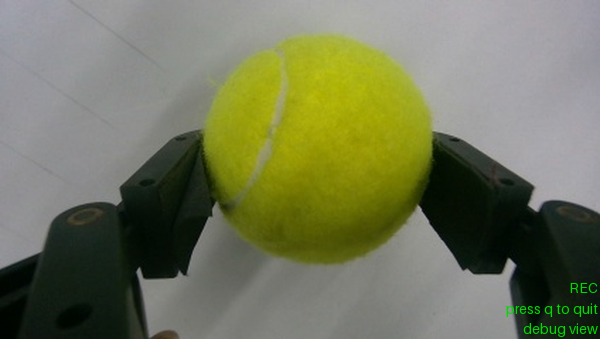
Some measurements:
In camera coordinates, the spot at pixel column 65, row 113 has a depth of 12.5 cm.
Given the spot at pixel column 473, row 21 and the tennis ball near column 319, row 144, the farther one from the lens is the spot at pixel column 473, row 21.
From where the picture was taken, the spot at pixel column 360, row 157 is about 6.5 cm away.
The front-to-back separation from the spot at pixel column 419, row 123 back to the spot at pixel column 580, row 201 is 8.7 cm.
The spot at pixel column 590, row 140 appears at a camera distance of 15.6 cm.
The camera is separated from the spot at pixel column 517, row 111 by 14.9 cm.
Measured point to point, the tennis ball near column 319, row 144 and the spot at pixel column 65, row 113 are 11.8 cm apart.
